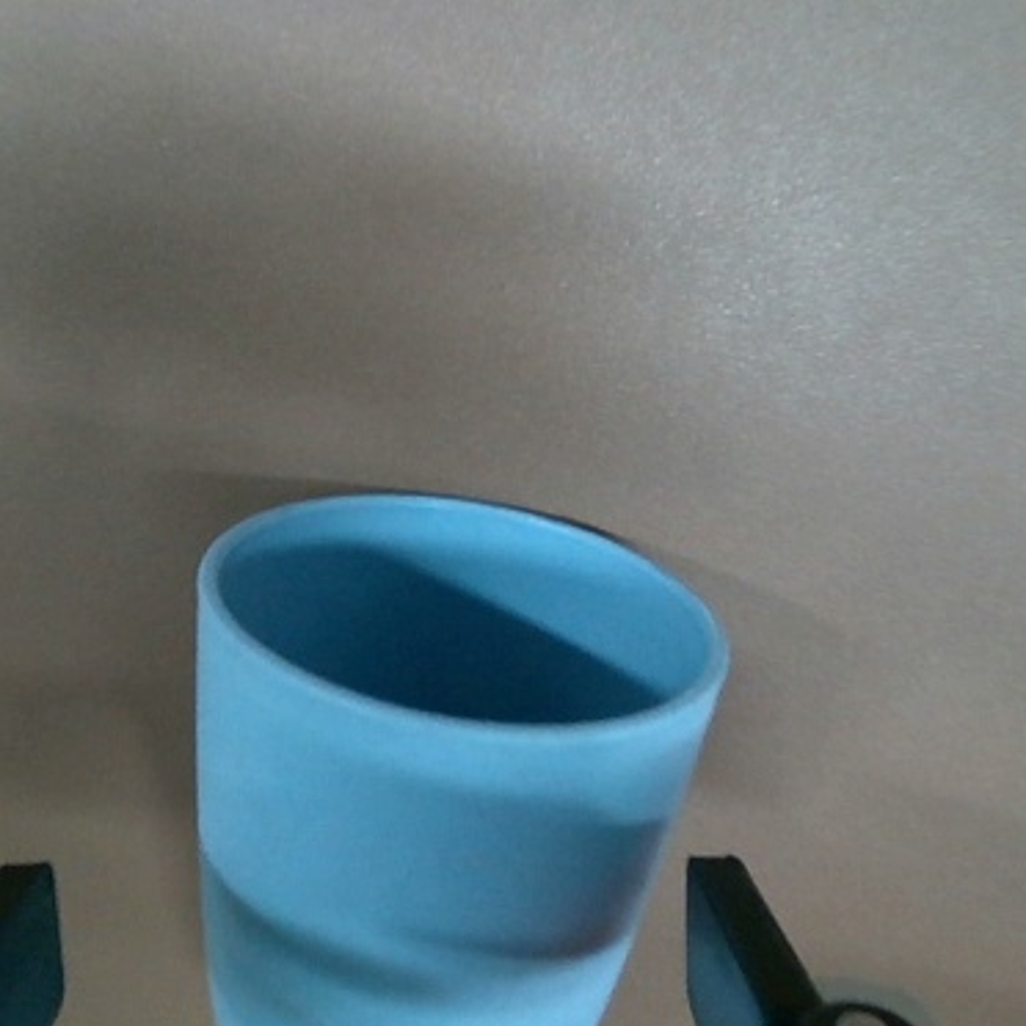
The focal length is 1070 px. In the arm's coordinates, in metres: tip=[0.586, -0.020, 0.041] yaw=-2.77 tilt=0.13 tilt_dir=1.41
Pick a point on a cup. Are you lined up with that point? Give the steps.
Cup: pixel (445, 823)
Where the gripper would land: (375, 880)
Offset right in the picture ≈ 0.013 m
Offset up in the picture ≈ 0.023 m
Picture right, in the arm's axes = (cos(yaw), sin(yaw)) = (cos(-2.77), sin(-2.77)) = (-0.932, -0.363)
Picture up, in the arm's axes = (-sin(yaw), cos(yaw)) = (0.363, -0.932)
Move = offset right * picture right + offset up * picture up = 0.013 * (-0.932, -0.363) + 0.023 * (0.363, -0.932) = (-0.004, -0.026) m
Target = tip + move = (0.586, -0.020) + (-0.004, -0.026) = (0.582, -0.046) m
Length of the move = sqrt((-0.004)^2 + (-0.026)^2) = 0.026 m
Lined up (within 0.02 m)? 0.026 >= 0.02, so no
